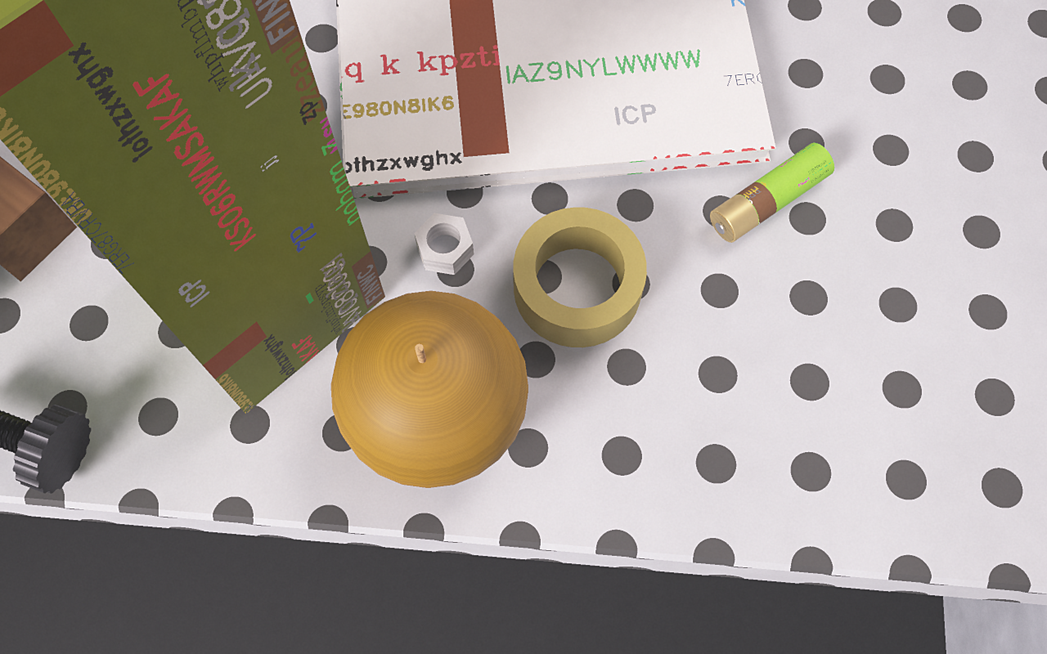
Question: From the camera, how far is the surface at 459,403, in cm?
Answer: 31.3

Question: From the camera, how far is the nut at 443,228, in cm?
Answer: 39.0

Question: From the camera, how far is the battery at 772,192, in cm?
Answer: 38.6

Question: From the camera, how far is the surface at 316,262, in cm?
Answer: 32.4

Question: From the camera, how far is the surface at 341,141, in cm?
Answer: 41.0

